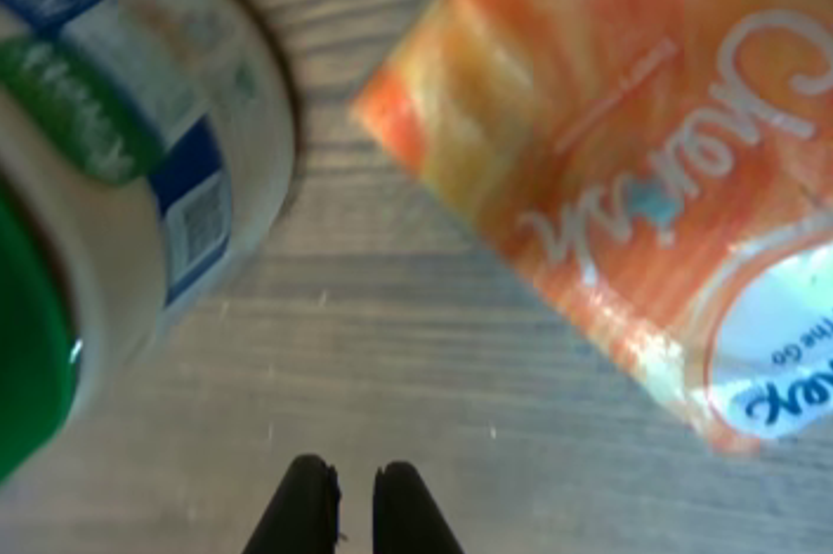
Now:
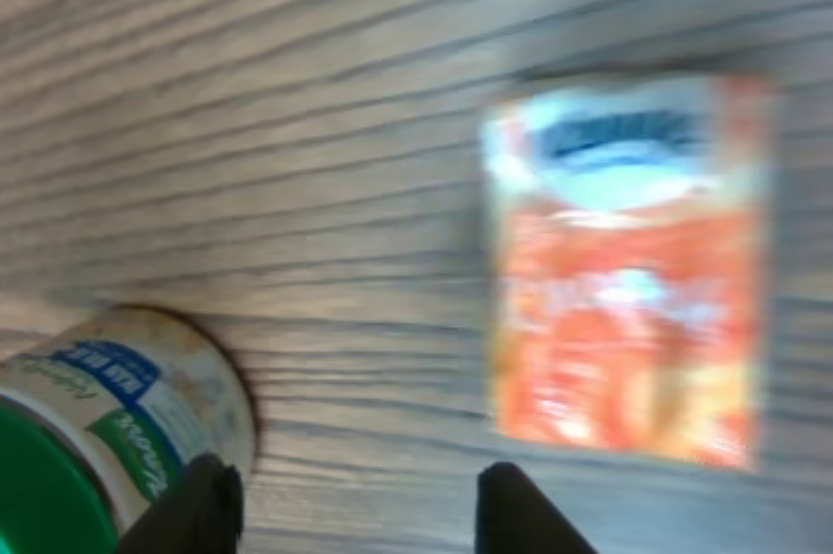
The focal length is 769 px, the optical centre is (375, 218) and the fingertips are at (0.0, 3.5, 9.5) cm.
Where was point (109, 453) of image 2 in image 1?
[8, 104]
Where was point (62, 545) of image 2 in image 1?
out of view
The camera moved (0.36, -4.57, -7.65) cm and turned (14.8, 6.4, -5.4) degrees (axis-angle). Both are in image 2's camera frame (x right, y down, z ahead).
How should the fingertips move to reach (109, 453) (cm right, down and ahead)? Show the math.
Match in image 1: (8, 104)
Lens distortion: small
With the camera's turn undone = (8, 104) rotated by (-14.8, -6.4, 5.4) degrees = (-95, 263)
Parallax in x = -95 − 109 = -204 px
Pixels from centre = -95 − 375 = -470 px
Depth = (focal length × move right − pixels from centre × move ahead) / parallax = (769 × 0.36 − (-470) × (-7.65)) / (-204) = (276.84 − 3595.5) / (-204) = -3318.66 / (-204) = 16.3 cm
Right of the camera = (x − centre x) × depth / focal length = (109 − 375) × 16.3 / 769 = -5.6 cm
Down from the camera = (y − centre y) × depth / focal length = (453 − 218) × 16.3 / 769 = 5.0 cm
From the fingertips = (right, down, depth) − fingertips = (-5.6, 5.0, 16.3) − (0.0, 3.5, 9.5) = (-5.6, 1.5, 6.8) cm
Between the fingers? no
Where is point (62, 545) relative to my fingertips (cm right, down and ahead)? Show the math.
Match in image 1: out of view, so can't triangulate
Depth ≈ 14.3 cm
Right of the camera = (x − centre x) × depth / focal length = (62 − 375) × 14.3 / 769 = -5.8 cm
Down from the camera = (y − centre y) × depth / focal length = (545 − 218) × 14.3 / 769 = 6.1 cm
From the fingertips = (right, down, depth) − fingertips = (-5.8, 6.1, 14.3) − (0.0, 3.5, 9.5) = (-5.8, 2.6, 4.8) cm
Between the fingers? no
